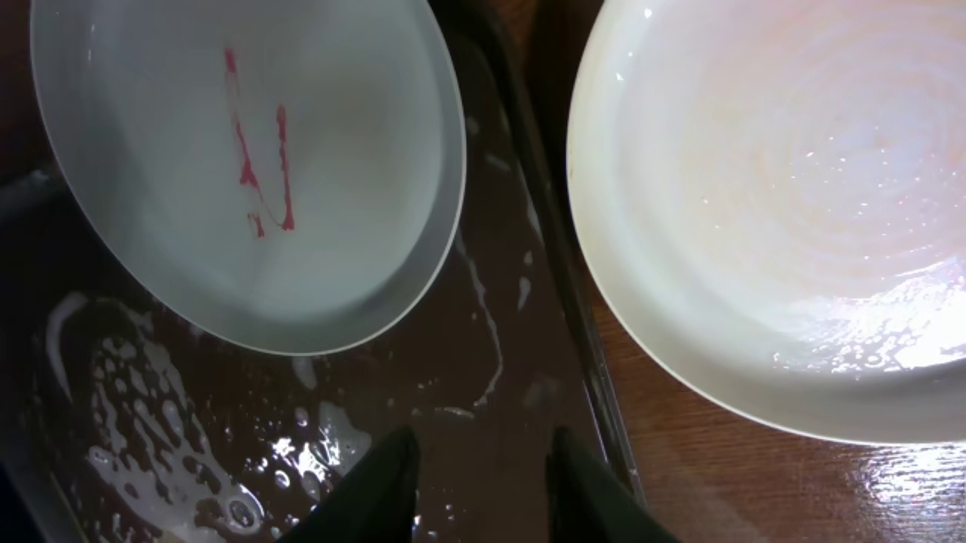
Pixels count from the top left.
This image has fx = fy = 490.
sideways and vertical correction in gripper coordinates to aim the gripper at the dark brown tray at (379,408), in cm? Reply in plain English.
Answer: The in-plane displacement from the gripper axis to the dark brown tray at (379,408) amounts to 4.9 centimeters to the left and 9.0 centimeters down.
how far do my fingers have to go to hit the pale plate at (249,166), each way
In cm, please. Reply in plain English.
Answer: 10.2 centimeters to the left, 2.3 centimeters up and 14.3 centimeters forward, relative to the hand.
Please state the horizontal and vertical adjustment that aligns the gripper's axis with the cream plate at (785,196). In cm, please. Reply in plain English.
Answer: 10.5 centimeters to the right and 2.5 centimeters up.
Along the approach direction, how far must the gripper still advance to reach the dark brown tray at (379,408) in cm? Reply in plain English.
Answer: 11.8 centimeters in the pointing direction.
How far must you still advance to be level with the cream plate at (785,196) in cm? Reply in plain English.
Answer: 9.1 centimeters.
